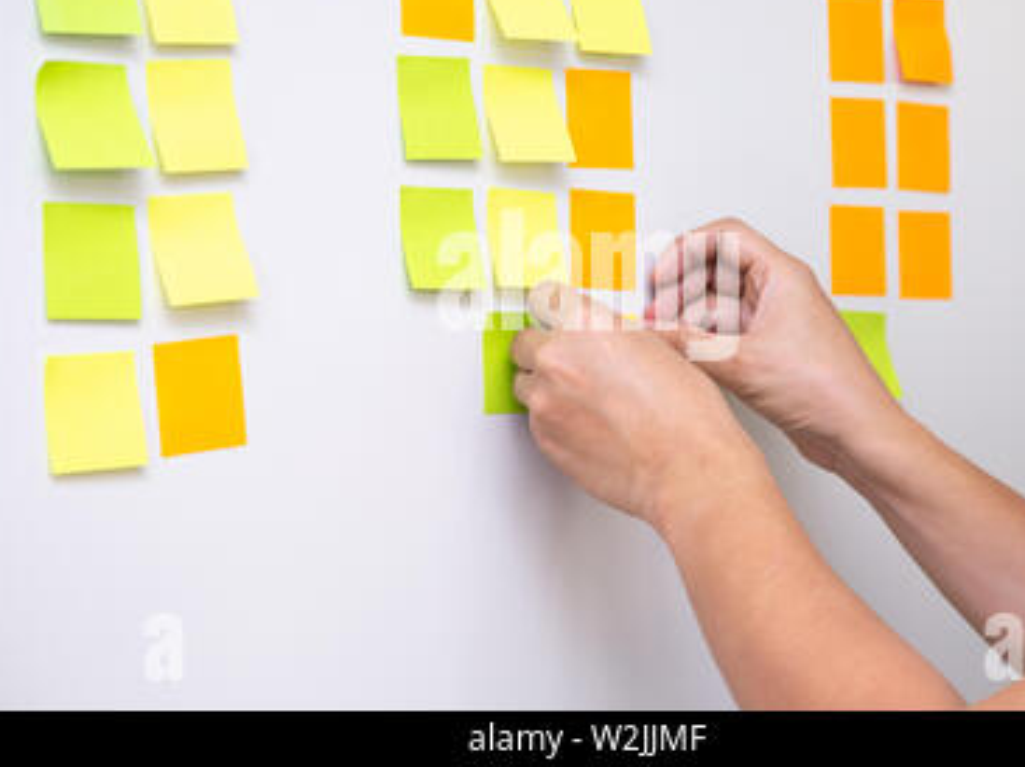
Q1. How wide does the orange sticky note located at (200,396) measure (inches)? Digits only.
A1. 2.9

Q2. will need to grip the sticky note located at (93,412), how wide is it
Give it in inches. Digits only.
A2. 2.9

Q3. How far from the camera would you say the orange sticky note located at (200,396) is (inches)? Digits only.
A3. 44.8

Q4. Estimate the distance from the camera to the sticky note located at (93,412). Give it in inches. Digits only.
A4. 43.6

